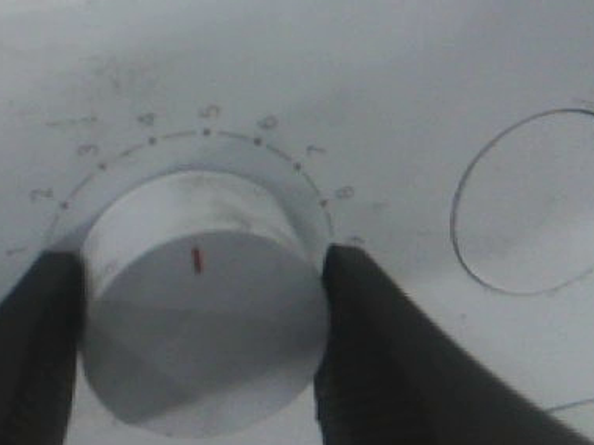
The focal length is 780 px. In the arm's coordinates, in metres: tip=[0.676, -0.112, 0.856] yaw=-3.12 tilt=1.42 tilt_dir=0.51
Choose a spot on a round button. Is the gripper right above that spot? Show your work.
Round button: pixel (544, 202)
Spot straight below the gripper: (192, 311)
Offset right in the image ≈ -0.011 m (measured parallel to the ground, though from here the point appears right of the landing spot)
Offset up in the image ≈ -0.001 m
Image right, in the arm's axes = (cos(yaw), sin(yaw)) = (cos(-3.12), sin(-3.12)) = (-1.000, -0.022)
Image up, in the arm's axes = (-sin(yaw), cos(yaw)) = (0.022, -1.000)
Move = offset right × image right + offset up × image up = -0.011 × (-1.000, -0.022) + (-0.001) × (0.022, -1.000) = (0.011, 0.001) m
Goal = tip + move = (0.676, -0.112) + (0.011, 0.001) = (0.687, -0.111) m
Length of the move = √(0.011² + 0.001²) = 0.011 m
Lined up (within 0.02 m)? 0.011 < 0.02, so yes
